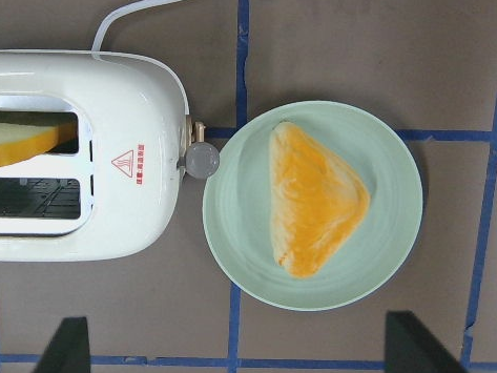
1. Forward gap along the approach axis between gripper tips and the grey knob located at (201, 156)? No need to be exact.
6 inches more.
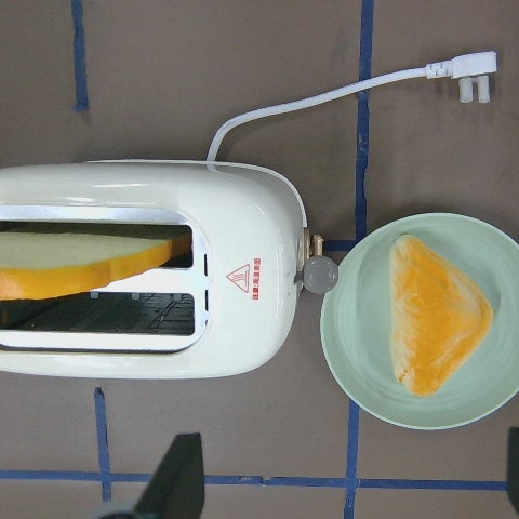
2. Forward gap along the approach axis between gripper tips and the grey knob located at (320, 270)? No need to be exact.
6 inches more.
